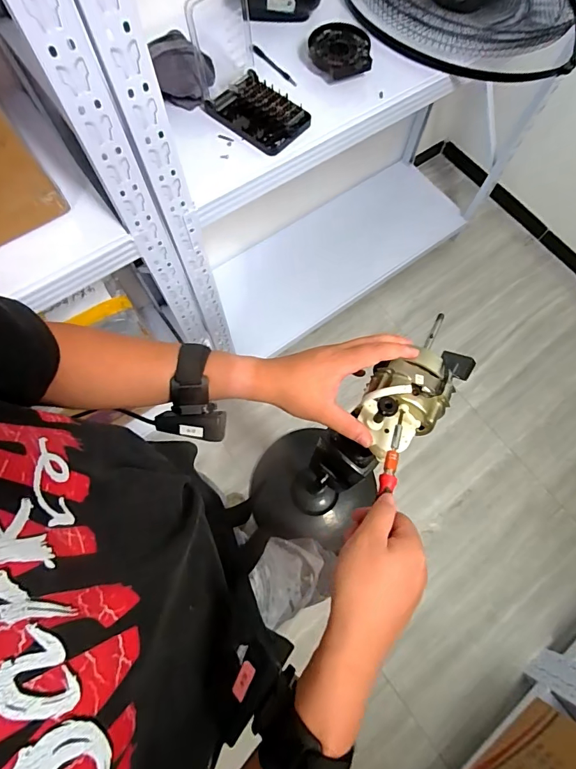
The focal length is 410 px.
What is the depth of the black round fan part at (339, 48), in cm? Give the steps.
Edge pixels: (308, 52), (370, 52)
Real size across the view ≈ 11.9 cm
Size in the image = 370 − 308 = 62 px
Depth = focal length × real size ÷ size in the image = 410 × 11.9 ÷ 62 = 78.7 cm
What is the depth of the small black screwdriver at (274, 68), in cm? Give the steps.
Edge pixels: (252, 46), (296, 85)
Real size across the view ≈ 11.1 cm
Size in the image = √((296 − 252)² + (85 − 46)²) = 59 px
Depth = focal length × real size ÷ size in the image = 410 × 11.1 ÷ 59 = 77.1 cm
